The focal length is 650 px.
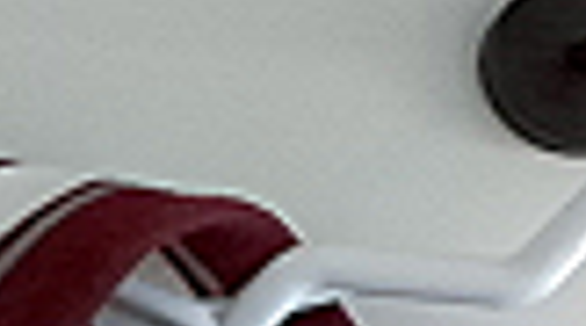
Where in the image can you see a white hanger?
(372, 278)

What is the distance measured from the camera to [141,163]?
203mm

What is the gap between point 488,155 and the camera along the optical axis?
0.216m

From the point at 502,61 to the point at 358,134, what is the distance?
5.5 centimetres

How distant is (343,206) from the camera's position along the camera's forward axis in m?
0.206

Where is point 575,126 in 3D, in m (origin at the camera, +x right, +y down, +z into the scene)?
(0.091, -0.012, 0.219)

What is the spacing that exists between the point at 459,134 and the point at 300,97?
0.053 metres

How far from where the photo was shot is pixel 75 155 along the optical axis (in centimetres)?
20.1

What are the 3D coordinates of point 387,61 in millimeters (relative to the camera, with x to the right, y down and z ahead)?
(31, -34, 220)

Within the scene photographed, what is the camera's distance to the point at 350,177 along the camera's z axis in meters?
0.209

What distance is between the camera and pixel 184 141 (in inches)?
8.10

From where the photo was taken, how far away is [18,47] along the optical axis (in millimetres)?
208

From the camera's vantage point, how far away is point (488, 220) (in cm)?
21.2

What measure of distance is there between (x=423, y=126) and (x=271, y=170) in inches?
2.05

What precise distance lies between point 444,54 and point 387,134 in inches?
1.38
